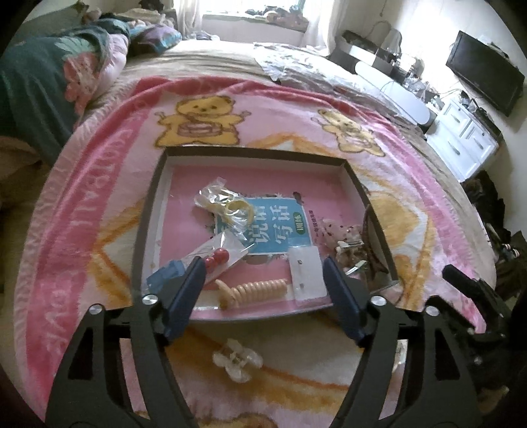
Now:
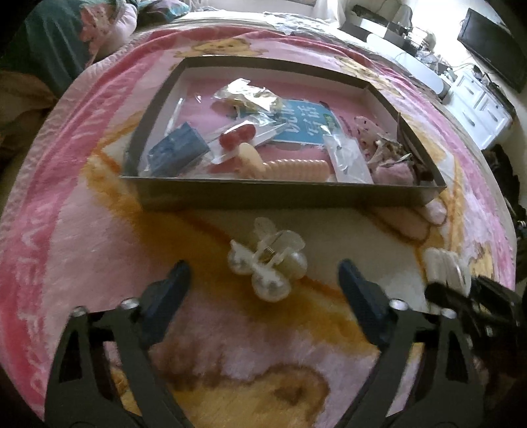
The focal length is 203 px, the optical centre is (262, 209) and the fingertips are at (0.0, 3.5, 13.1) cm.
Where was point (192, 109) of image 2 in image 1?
[175, 212]
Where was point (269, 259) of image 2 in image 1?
[237, 362]
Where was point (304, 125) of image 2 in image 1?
[274, 232]
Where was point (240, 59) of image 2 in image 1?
[218, 149]
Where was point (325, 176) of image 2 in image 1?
[284, 293]
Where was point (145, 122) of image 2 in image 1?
[139, 241]
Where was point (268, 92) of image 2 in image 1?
[242, 200]
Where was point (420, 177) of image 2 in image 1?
[375, 272]
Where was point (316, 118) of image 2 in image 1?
[285, 221]
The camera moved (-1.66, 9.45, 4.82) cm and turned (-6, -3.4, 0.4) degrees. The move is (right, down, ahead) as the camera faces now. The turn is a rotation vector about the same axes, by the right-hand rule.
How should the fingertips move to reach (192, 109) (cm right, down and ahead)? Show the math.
Match in image 1: (175, 212)
Lens distortion: too large to triangulate
Estimated depth ≈ 20.1 cm
Right of the camera ≈ -8.0 cm
Down from the camera ≈ -11.5 cm
From the fingertips = (right, down, depth) − fingertips = (-8.0, -11.5, 20.1) − (0.0, 3.5, 13.1) = (-8.0, -15.0, 7.0) cm
Between the fingers? no
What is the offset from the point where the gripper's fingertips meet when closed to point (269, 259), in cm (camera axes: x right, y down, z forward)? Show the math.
Match in image 1: (237, 362)
Lens distortion: too large to triangulate
Estimated depth ≈ 10.7 cm
Right of the camera = (x − centre x) × depth ÷ focal length = (269 − 262) × 10.7 ÷ 203 = 0.4 cm
Down from the camera = (y − centre y) × depth ÷ focal length = (259 − 209) × 10.7 ÷ 203 = 2.6 cm
From the fingertips = (right, down, depth) − fingertips = (0.4, 2.6, 10.7) − (0.0, 3.5, 13.1) = (0.4, -0.9, -2.4) cm
Between the fingers? maybe
